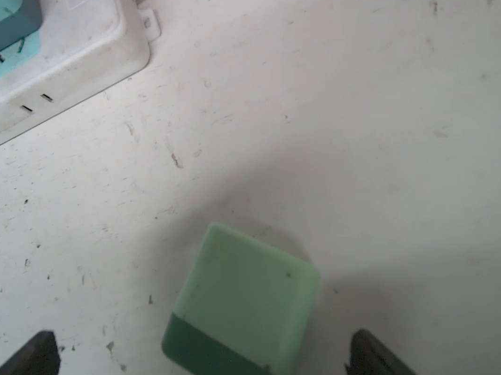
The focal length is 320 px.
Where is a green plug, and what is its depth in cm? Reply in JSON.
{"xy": [241, 317], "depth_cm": 10.0}
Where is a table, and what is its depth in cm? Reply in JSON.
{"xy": [438, 133], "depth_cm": 11.9}
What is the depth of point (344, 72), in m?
0.135
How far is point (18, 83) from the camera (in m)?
0.151
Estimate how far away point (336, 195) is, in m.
0.124
